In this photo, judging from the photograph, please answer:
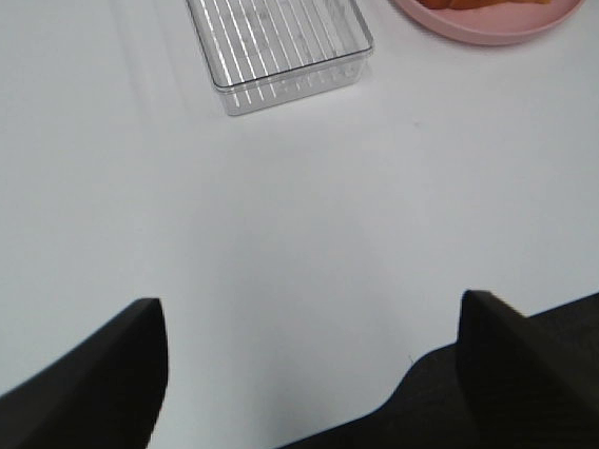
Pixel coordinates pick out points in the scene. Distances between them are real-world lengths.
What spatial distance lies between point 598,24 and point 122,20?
44.2 cm

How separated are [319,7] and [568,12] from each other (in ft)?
0.723

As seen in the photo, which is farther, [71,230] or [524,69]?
[524,69]

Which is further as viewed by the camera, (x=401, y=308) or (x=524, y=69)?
(x=524, y=69)

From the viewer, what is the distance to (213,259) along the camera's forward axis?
39.8 cm

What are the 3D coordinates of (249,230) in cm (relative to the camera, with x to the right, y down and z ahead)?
(-3.9, 0.4, 40.7)

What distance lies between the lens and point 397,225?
1.351 ft

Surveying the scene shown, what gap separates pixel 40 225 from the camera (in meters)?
0.404

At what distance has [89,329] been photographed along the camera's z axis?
1.241ft

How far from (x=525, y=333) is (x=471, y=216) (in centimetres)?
33.5

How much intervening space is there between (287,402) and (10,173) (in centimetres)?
27.8

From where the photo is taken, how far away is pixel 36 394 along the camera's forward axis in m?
0.081

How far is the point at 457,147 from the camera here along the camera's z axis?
1.432 feet

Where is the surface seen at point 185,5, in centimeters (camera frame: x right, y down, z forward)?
(-10.5, -20.1, 47.3)

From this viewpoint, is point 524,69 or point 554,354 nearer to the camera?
point 554,354

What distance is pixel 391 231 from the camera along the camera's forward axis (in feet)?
1.344

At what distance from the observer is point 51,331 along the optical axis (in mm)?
377

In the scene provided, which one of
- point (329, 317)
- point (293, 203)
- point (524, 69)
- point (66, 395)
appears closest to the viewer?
point (66, 395)

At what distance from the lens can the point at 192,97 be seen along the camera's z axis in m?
0.444

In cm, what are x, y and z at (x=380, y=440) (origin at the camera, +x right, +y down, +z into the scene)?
(5.7, 15.2, 37.9)

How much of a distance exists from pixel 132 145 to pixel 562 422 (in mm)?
402

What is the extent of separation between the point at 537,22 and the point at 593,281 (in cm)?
23.9

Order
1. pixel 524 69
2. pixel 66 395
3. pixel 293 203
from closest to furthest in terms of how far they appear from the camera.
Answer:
1. pixel 66 395
2. pixel 293 203
3. pixel 524 69
